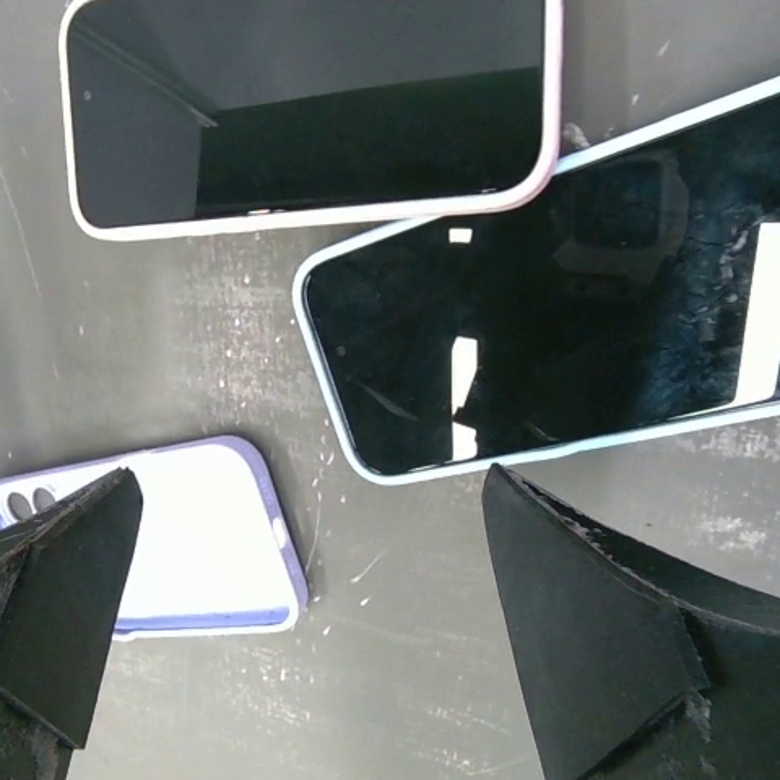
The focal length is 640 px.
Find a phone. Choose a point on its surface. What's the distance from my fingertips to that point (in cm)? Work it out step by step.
Where the fingertips would meet: at (312, 482), depth ~ 14.9 cm
Phone: at (662, 296), depth ~ 15.6 cm
Forward = object depth - fingertip depth = 15.6 - 14.9 = 0.7 cm
Right of the fingertips ~ 8.6 cm
Down from the fingertips ~ -4.5 cm
Distance = sqrt(forward**2 + right**2 + down**2) = sqrt(0.7**2 + 8.6**2 + (-4.5)**2) = 9.7 cm
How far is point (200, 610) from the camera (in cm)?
26.3
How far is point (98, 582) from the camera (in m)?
0.121
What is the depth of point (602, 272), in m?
0.160
